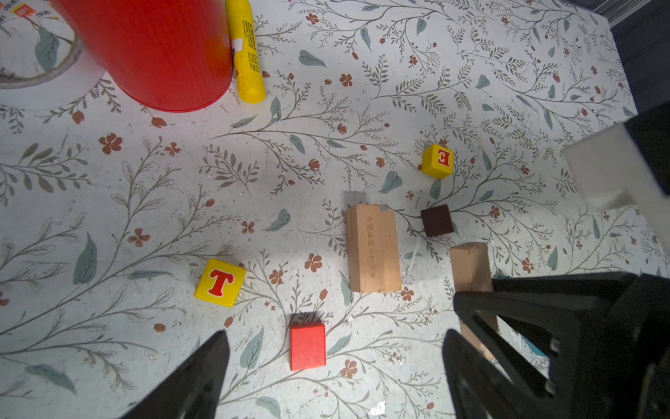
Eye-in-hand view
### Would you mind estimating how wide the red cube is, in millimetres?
30

